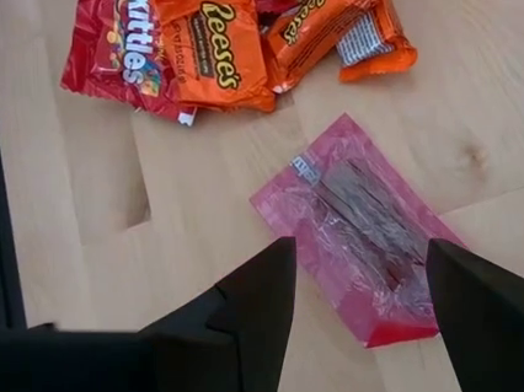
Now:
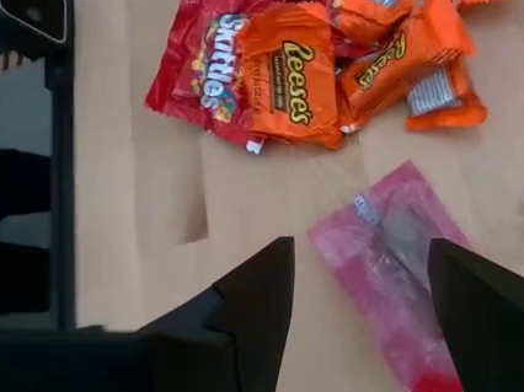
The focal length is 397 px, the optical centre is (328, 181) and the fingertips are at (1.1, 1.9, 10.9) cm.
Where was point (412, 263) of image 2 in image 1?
[358, 218]
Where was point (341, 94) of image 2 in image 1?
[268, 52]
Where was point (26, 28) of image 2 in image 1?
out of view
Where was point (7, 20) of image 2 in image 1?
out of view
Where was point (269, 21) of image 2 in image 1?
out of view
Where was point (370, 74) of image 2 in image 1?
[294, 27]
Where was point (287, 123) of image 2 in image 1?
[215, 89]
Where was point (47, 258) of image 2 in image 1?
out of view
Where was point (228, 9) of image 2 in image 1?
out of view
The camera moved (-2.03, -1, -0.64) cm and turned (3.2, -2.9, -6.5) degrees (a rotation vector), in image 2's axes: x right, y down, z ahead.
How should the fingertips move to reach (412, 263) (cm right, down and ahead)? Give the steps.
In image 1: (358, 218)
Lens distortion: small
Without the rotation = (358, 218) rotated by (-3.2, 2.9, 6.5) degrees = (373, 245)
Disparity in x = 373 - 412 = -39 px
Pixels from centre = 373 - 328 = 45 px
Depth = (focal length × move right - pixels from centre × move ahead) / disparity = (397 × (-2.03) - 45 × (-0.64)) / (-39) = (-805.91 - (-28.8)) / (-39) = -777.11 / (-39) = 19.9 cm
Right of the camera = (x - centre x) × depth / focal length = (412 - 328) × 19.9 / 397 = 4.2 cm
Down from the camera = (y - centre y) × depth / focal length = (263 - 181) × 19.9 / 397 = 4.1 cm
Offset = (right, down, depth) - fingertips = (4.2, 4.1, 19.9) - (1.1, 1.9, 10.9) = (3.1, 2.2, 9.0) cm
Would closing now pinch that exact spot? no
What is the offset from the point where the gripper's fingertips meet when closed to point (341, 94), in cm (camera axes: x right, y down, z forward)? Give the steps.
In image 1: (268, 52)
Lens distortion: small
Without the rotation = (268, 52) rotated by (-3.2, 2.9, 6.5) degrees = (303, 72)
Disparity in x = 303 - 341 = -38 px
Pixels from centre = 303 - 328 = -25 px
Depth = (focal length × move right - pixels from centre × move ahead) / disparity = (397 × (-2.03) - (-25) × (-0.64)) / (-38) = (-805.91 - 16) / (-38) = -821.91 / (-38) = 21.6 cm
Right of the camera = (x - centre x) × depth / focal length = (341 - 328) × 21.6 / 397 = 0.7 cm
Down from the camera = (y - centre y) × depth / focal length = (94 - 181) × 21.6 / 397 = -4.7 cm
Offset = (right, down, depth) - fingertips = (0.7, -4.7, 21.6) - (1.1, 1.9, 10.9) = (-0.4, -6.6, 10.7) cm
Would closing now pinch that exact spot? no
